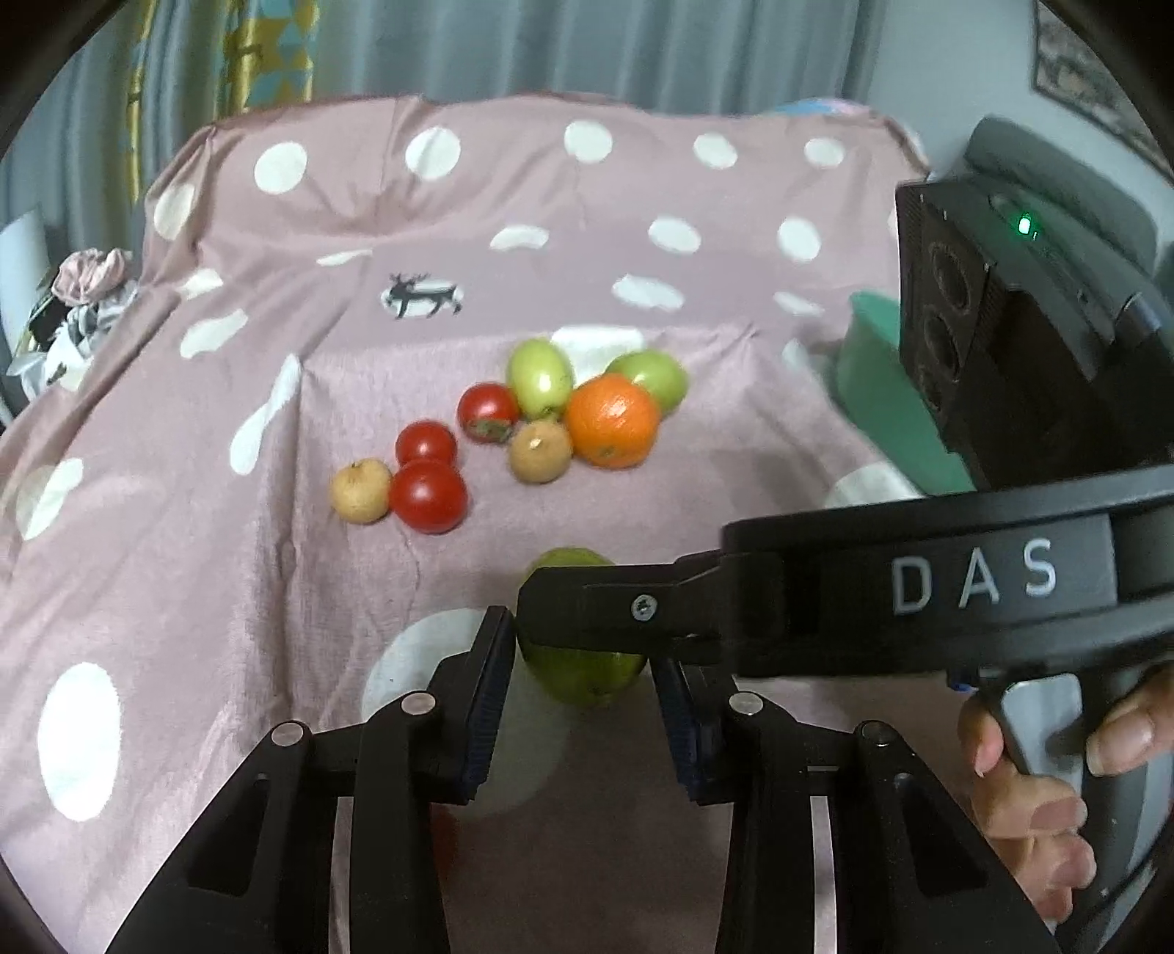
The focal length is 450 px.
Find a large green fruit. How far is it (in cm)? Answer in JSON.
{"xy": [540, 376], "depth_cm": 20.7}
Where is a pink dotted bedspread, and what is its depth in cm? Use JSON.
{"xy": [662, 246], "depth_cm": 46.7}
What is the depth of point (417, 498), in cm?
15.6
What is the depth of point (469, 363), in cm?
21.9
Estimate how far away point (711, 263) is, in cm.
45.9
